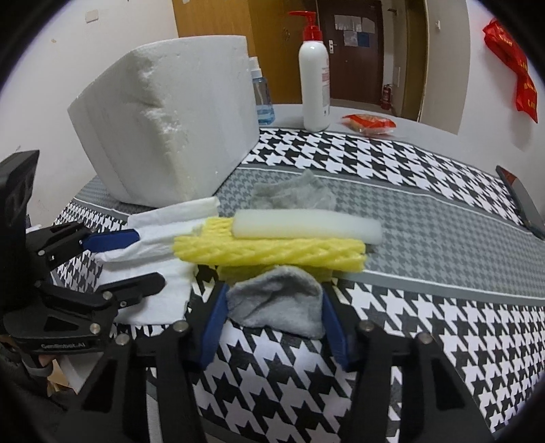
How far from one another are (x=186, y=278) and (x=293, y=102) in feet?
6.843

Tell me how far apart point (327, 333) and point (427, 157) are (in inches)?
11.21

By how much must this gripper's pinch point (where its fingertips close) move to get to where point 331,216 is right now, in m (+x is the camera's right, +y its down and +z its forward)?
(0.039, -0.047, 0.007)

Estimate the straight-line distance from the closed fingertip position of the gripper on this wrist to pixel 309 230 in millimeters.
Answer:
44

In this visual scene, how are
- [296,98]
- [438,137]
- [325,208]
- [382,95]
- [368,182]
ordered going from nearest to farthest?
[325,208] < [368,182] < [438,137] < [296,98] < [382,95]

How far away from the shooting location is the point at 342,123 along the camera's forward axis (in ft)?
1.013

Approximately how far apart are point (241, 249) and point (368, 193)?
139 millimetres

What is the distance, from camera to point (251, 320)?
0.114 m

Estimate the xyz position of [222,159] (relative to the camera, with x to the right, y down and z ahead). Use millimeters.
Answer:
(-53, -77, 208)

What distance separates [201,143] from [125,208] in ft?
0.484

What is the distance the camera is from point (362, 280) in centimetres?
13.0

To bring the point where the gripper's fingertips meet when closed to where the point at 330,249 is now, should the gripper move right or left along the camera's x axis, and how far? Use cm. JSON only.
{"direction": "right", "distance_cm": 2.8}

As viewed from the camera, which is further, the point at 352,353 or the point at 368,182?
the point at 368,182

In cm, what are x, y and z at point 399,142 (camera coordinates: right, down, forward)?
(19.4, -13.8, 25.6)

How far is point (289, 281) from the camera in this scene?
0.355 feet

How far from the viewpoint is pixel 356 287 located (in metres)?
0.127

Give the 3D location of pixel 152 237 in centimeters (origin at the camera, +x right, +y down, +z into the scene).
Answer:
(-10.4, 0.4, 16.1)

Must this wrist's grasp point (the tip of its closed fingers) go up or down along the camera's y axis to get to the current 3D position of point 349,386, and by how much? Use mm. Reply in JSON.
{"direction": "down", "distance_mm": 49}

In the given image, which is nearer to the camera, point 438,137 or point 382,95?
point 438,137

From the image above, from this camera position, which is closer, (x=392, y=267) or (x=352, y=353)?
(x=352, y=353)

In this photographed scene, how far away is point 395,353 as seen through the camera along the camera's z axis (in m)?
0.062

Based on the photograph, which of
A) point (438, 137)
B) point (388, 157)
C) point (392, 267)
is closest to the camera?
point (392, 267)

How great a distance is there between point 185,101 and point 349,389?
0.746 ft

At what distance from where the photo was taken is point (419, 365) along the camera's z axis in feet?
0.160

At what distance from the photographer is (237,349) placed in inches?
4.31

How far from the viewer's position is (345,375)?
3.61 inches

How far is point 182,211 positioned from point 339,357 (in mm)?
161
